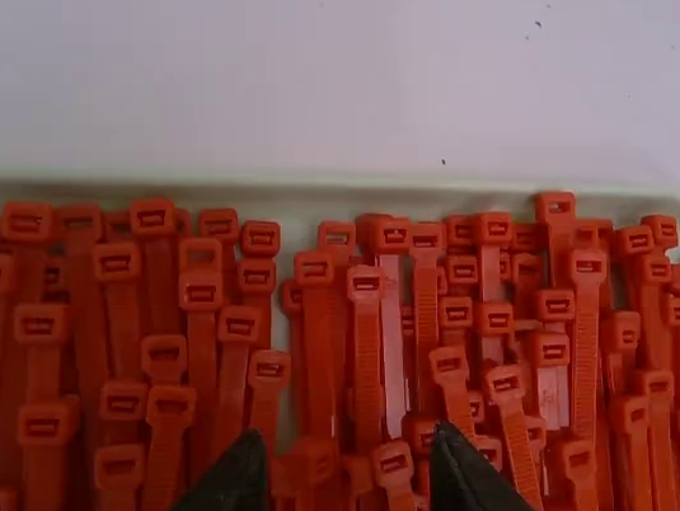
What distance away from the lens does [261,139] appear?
13.3cm

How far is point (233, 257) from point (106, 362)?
1.40 inches

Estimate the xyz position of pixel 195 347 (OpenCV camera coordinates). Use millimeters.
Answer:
(-32, 20, 108)

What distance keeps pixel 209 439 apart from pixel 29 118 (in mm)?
86

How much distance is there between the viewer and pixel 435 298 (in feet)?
0.405

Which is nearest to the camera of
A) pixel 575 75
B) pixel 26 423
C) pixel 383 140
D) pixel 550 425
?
pixel 26 423

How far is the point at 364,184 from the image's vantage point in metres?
0.126

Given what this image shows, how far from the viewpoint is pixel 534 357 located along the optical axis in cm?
12.2

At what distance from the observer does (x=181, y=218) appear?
0.116 m

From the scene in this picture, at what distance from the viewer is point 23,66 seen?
0.121 metres

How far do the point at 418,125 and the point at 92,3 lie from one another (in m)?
0.092

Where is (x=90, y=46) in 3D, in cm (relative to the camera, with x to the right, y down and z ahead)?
(-6.3, -5.3, 12.7)

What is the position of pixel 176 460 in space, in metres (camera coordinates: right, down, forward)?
(-0.034, 0.043, 0.102)

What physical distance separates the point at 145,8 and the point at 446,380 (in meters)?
0.123

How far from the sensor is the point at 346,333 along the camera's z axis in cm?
11.8

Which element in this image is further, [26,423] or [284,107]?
[284,107]

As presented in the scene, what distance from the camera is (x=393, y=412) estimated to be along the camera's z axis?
0.383ft

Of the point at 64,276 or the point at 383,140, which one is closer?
the point at 64,276

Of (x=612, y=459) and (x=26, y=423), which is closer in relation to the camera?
(x=26, y=423)

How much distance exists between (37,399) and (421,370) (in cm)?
8.3

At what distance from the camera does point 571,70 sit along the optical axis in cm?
16.5

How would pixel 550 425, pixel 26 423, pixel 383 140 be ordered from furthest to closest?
1. pixel 383 140
2. pixel 550 425
3. pixel 26 423

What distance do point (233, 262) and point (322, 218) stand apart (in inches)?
0.98
